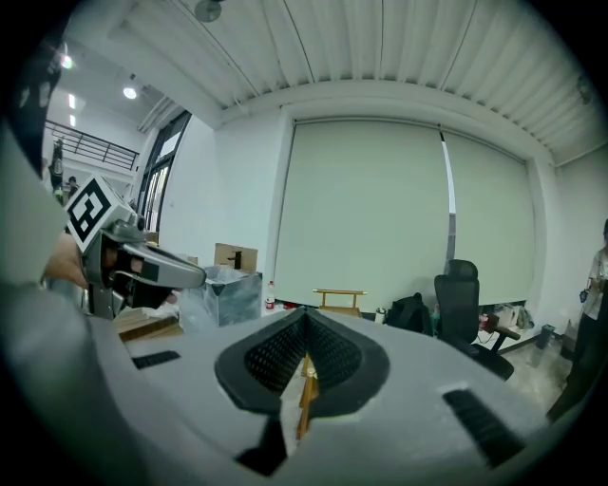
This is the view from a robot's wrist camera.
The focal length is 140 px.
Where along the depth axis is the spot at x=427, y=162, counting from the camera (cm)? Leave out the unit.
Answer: 114.7
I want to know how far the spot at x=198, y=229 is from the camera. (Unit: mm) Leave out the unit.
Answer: 1626
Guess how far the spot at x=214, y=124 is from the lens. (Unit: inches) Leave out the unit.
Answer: 64.9
